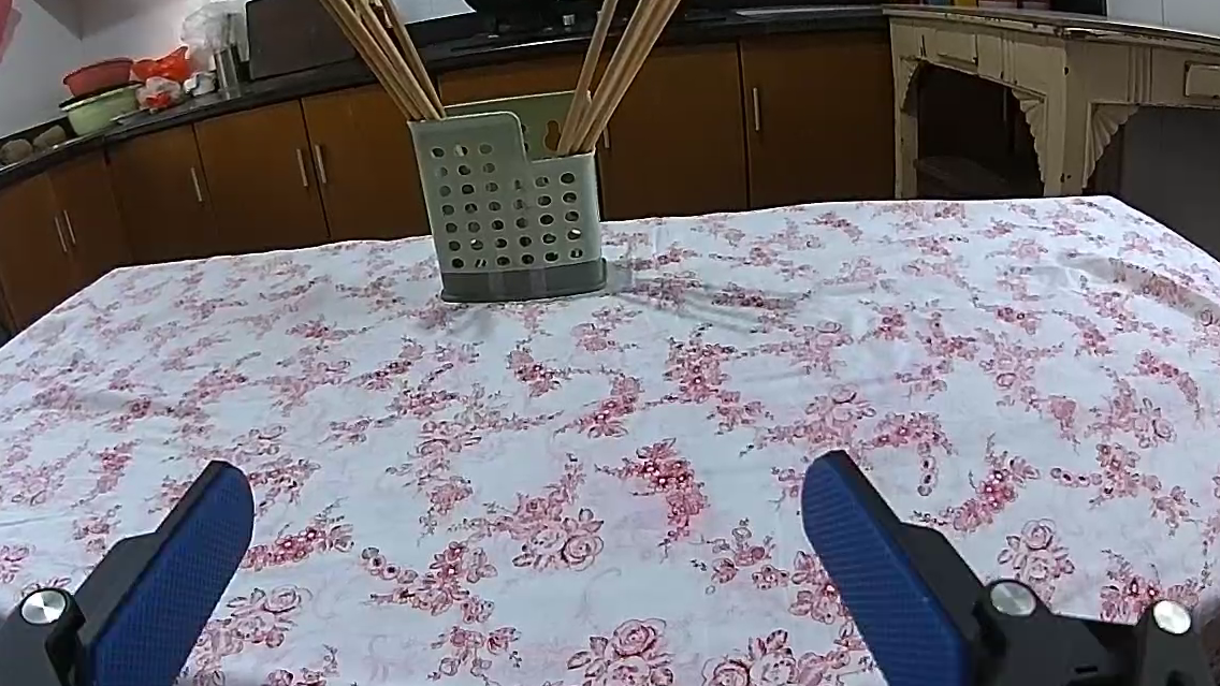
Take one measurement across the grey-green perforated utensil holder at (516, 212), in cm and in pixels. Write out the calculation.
True size ≈ 12.8 cm
Edge pixels: (428, 212), (597, 187)
Size in pixels = √((597 - 428)² + (212 - 187)²) = 171 px
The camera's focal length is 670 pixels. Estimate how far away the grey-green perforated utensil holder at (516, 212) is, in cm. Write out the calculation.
Distance = focal length × true size / size in pixels = 670 × 12.8 / 171 = 50.2 cm
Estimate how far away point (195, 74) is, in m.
2.190
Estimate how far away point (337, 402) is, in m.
0.401
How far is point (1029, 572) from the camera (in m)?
0.194
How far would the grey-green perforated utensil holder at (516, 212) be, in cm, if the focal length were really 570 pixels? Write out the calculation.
Distance = focal length × true size / size in pixels = 570 × 12.8 / 171 = 42.7 cm
